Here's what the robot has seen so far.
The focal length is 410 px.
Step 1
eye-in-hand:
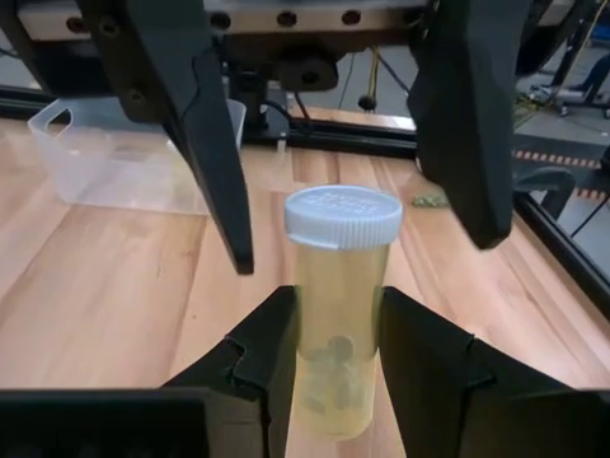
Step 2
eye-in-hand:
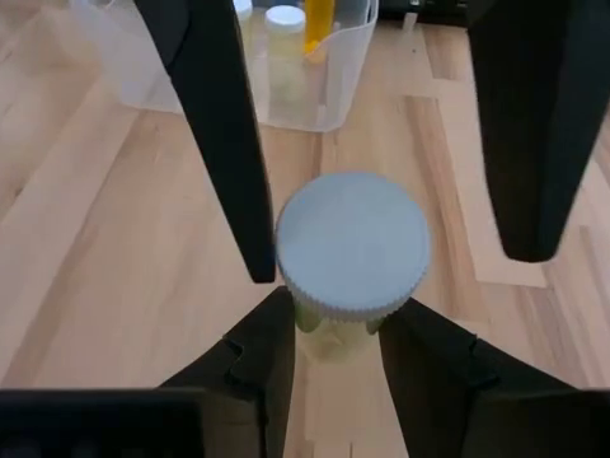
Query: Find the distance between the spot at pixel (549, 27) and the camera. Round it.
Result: 7 centimeters
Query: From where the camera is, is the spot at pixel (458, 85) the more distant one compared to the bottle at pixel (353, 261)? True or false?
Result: True
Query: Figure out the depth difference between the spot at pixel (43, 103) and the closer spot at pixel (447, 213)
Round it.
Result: 4 centimeters
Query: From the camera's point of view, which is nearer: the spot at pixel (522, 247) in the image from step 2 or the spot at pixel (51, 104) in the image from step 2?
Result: The spot at pixel (522, 247) in the image from step 2
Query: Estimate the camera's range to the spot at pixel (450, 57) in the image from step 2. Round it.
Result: 38 centimeters
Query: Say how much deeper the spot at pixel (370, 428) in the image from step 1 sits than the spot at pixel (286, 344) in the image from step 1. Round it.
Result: 19 centimeters
